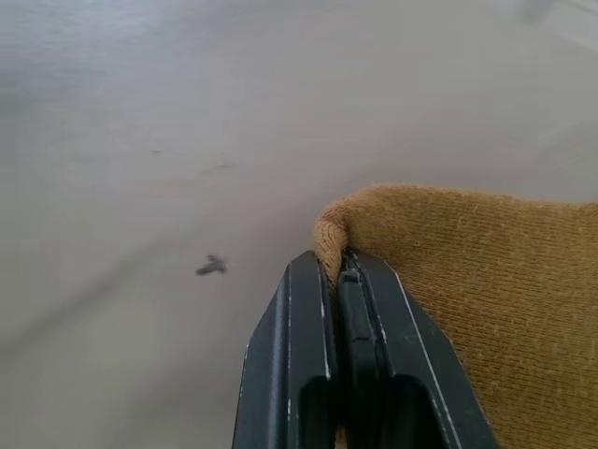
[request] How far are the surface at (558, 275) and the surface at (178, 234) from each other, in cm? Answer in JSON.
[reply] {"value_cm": 10.6}
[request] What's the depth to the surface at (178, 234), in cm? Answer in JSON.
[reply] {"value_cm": 11.3}
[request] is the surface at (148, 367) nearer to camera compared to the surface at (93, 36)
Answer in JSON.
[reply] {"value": true}
